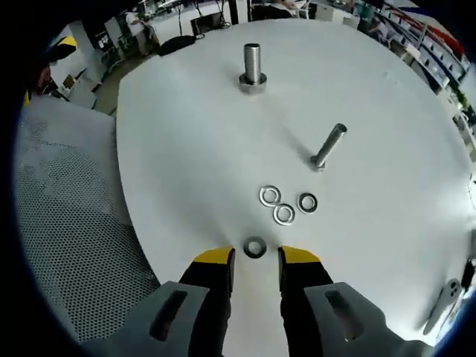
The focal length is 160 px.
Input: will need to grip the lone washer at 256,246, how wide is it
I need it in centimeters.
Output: 2.0 cm
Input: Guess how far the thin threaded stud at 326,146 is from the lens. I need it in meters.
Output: 0.110 m
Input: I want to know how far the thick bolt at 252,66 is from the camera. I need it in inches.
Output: 5.8 in
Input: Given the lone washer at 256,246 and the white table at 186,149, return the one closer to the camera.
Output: the lone washer
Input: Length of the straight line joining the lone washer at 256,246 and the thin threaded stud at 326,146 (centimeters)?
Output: 9.8 cm
